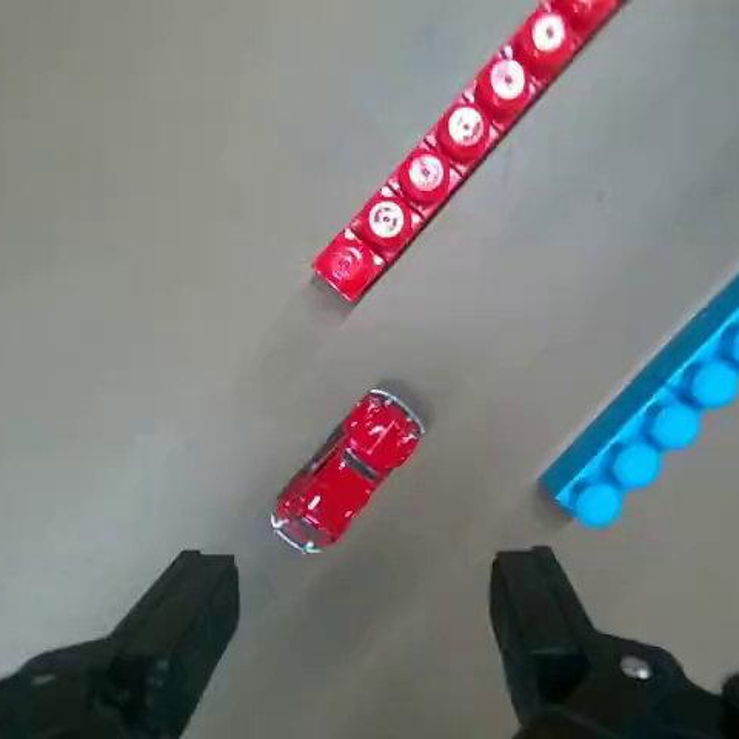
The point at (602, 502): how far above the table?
approx. 6 cm
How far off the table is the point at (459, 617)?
approx. 0 cm
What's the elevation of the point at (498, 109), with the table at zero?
approx. 5 cm
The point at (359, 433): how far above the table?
approx. 3 cm
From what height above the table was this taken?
approx. 38 cm
